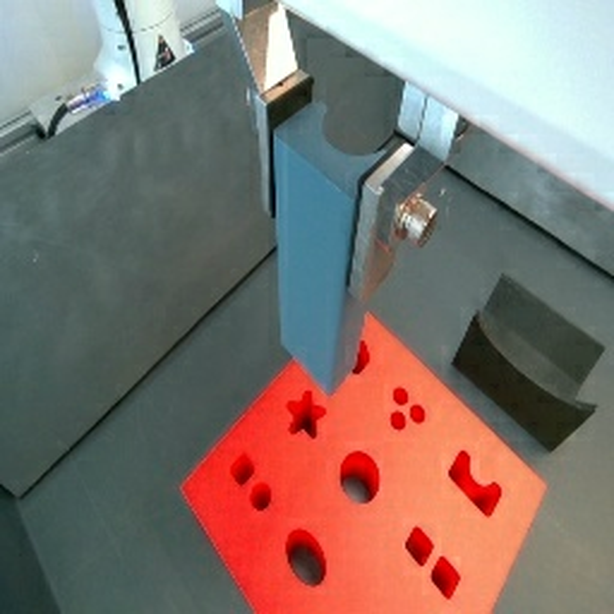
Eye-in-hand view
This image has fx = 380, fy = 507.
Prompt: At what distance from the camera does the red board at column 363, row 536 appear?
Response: approx. 30.7 cm

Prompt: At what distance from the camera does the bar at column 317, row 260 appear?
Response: approx. 14.4 cm

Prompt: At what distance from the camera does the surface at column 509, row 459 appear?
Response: approx. 33.6 cm

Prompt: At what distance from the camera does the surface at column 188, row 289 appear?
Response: approx. 44.8 cm

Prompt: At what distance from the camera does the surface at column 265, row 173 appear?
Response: approx. 14.2 cm

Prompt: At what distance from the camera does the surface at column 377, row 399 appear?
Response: approx. 36.3 cm

